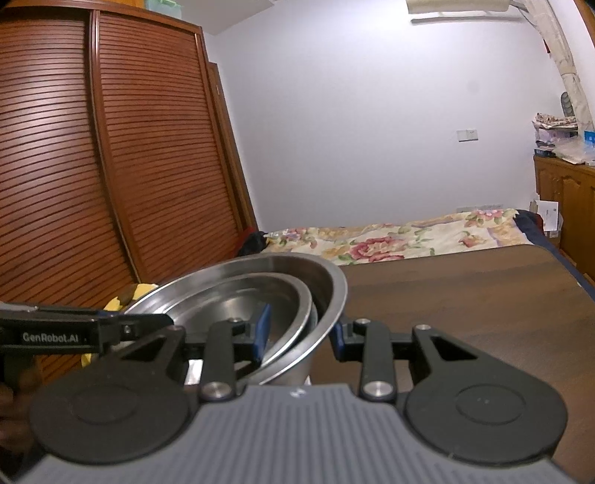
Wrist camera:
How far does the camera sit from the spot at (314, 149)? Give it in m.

Its depth is about 2.19 meters.

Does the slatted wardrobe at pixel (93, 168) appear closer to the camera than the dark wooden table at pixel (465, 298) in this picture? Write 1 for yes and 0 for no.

0

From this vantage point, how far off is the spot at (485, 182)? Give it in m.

It's about 1.78 meters away.

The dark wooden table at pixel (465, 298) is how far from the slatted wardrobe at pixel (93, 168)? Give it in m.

Roughly 1.10 meters in a straight line.

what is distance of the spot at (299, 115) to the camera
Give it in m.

Somewhere near 2.13 meters.

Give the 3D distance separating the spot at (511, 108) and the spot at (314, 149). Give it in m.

Around 1.72 meters, point to point.

